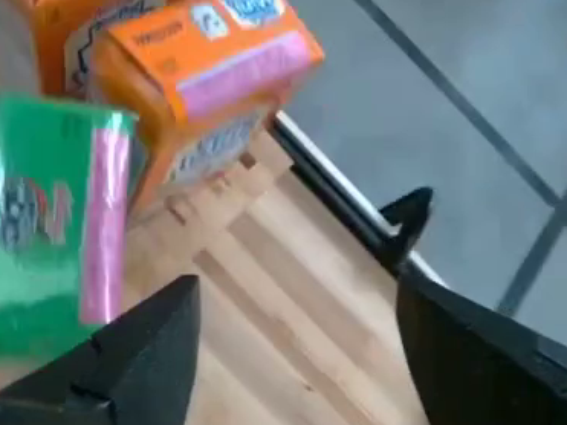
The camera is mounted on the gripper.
Check: the spot at 440,107 nearer than 1 metre to camera? Reply YES or NO. NO.
Check: the spot at 451,384 nearer than 0.1 metres to camera? Reply YES or NO. YES.
Check: the spot at 506,156 nearer than 3 metres to camera? Reply YES or NO. YES.
Check: the spot at 95,271 nearer than 0.08 metres to camera? Reply YES or NO. NO.
Check: the spot at 194,46 nearer than 0.25 metres to camera? Reply YES or NO. YES.
Check: the spot at 482,222 nearer than 0.9 metres to camera? Reply YES or NO. NO.
I need the actual distance from the spot at 95,271 to the spot at 194,46, not the on-screen one. Give it in metres. 0.077 metres.
Depth estimate for the spot at 58,256, please. Give it in metres. 0.139 metres.
